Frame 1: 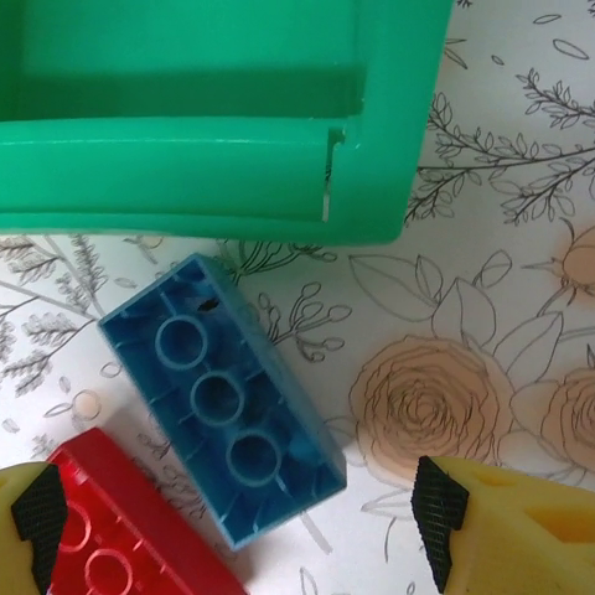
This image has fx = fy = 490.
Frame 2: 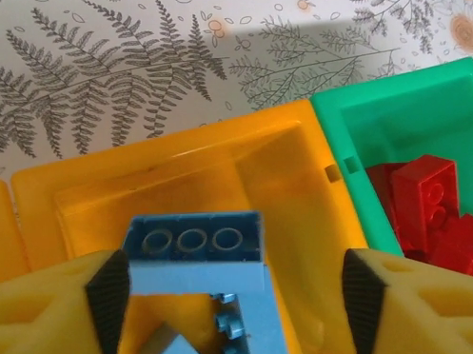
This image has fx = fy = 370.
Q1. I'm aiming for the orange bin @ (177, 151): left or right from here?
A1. Left, as far as I can tell.

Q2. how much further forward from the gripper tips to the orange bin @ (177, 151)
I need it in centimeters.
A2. About 5cm.

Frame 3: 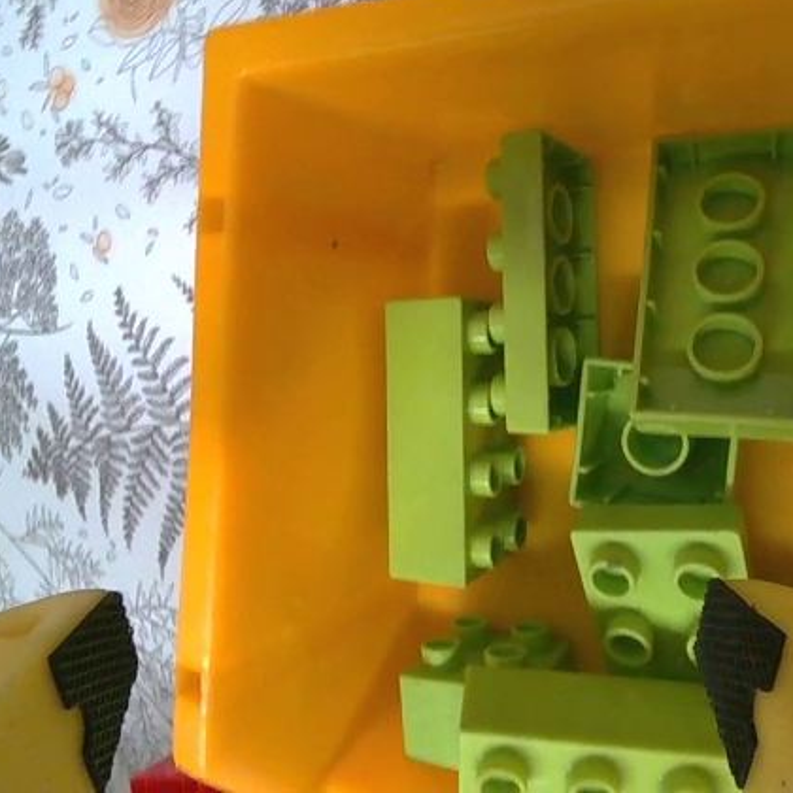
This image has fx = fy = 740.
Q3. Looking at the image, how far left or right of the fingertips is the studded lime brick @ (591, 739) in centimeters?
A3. It's 3cm to the right.

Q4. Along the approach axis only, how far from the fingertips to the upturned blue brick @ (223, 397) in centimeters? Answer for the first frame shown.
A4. I'd say 3cm.

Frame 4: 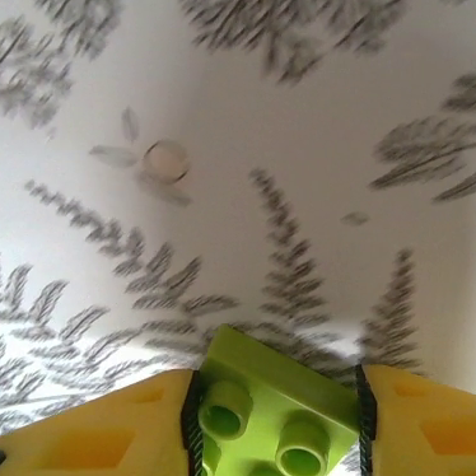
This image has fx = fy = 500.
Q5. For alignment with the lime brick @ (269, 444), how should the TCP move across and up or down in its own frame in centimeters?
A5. Shift 0cm to the left and 1cm down.

